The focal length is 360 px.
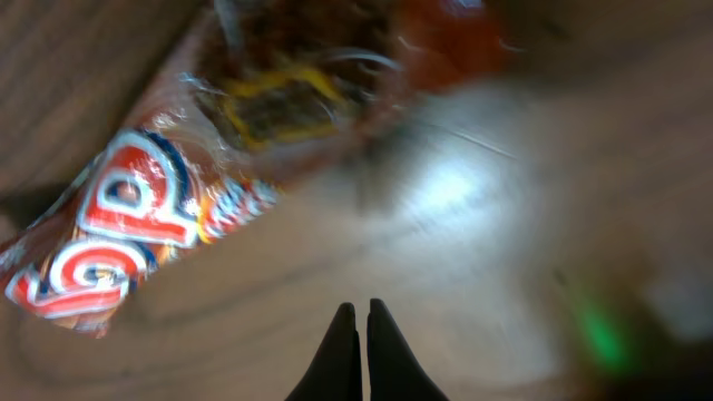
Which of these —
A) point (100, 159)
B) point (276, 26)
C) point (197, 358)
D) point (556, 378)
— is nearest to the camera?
point (276, 26)

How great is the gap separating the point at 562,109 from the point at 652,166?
3.2cm

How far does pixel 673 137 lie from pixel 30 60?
0.571ft

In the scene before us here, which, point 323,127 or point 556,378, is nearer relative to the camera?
point 323,127

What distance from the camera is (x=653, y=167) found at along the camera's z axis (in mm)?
98

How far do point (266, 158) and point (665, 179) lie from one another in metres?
0.113

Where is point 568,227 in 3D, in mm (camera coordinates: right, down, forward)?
(67, 9, 111)

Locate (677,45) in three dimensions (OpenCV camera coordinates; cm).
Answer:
(7.3, -3.5, 8.1)

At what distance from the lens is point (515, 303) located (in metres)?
0.131

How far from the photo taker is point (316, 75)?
95 mm

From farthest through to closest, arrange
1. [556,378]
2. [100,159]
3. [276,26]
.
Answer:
1. [556,378]
2. [100,159]
3. [276,26]

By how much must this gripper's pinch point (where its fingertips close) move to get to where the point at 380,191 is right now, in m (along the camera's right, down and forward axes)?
(0.008, -0.037, 0.016)

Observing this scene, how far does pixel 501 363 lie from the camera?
151 millimetres

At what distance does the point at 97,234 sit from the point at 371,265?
9.7cm

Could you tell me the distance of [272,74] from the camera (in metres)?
0.096

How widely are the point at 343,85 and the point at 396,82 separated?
0.045 feet

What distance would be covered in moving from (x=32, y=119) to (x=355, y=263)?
0.367 ft

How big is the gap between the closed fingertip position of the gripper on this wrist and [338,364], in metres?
0.031

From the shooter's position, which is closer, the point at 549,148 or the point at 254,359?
the point at 549,148

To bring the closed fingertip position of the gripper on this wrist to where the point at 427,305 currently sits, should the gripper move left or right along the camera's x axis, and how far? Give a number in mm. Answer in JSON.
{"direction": "right", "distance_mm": 28}

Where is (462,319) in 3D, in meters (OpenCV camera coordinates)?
(0.042, 0.046, 0.139)

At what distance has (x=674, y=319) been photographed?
12.7 cm

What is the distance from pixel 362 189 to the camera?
0.111 meters

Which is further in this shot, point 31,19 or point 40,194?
point 40,194

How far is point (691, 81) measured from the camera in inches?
3.34

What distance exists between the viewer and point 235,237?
129 mm

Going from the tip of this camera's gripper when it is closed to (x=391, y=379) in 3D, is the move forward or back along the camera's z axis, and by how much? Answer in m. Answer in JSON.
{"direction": "back", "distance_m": 0.036}
